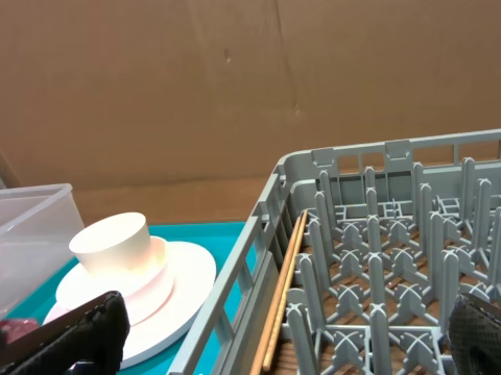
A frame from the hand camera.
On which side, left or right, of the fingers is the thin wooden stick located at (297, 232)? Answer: I'm going with right.
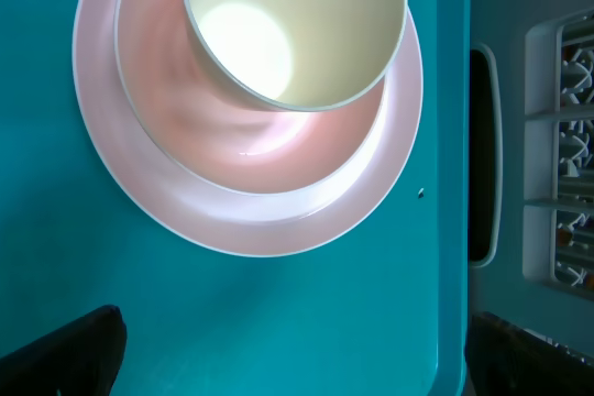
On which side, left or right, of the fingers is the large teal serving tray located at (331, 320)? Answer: I'm going with right.
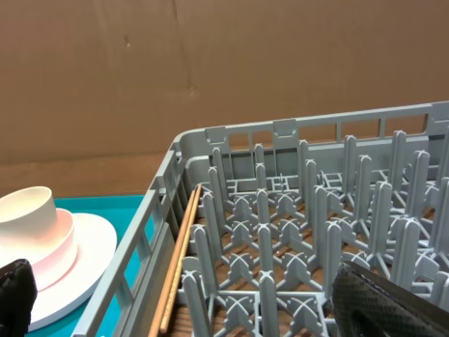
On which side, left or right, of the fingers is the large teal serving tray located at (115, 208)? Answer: I'm going with left.
